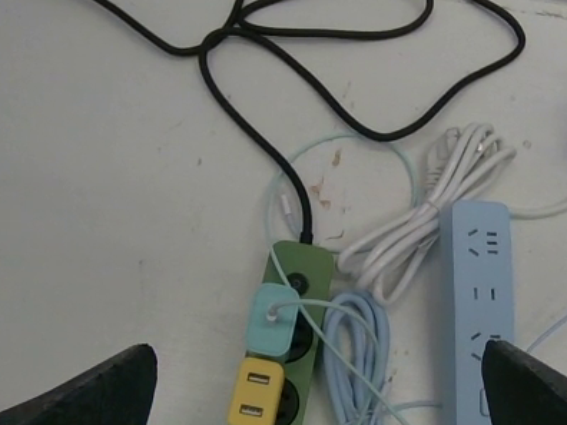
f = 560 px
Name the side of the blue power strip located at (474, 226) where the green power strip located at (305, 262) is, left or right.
Left.

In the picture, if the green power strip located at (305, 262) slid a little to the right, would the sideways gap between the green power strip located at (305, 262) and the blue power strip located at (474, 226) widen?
No.

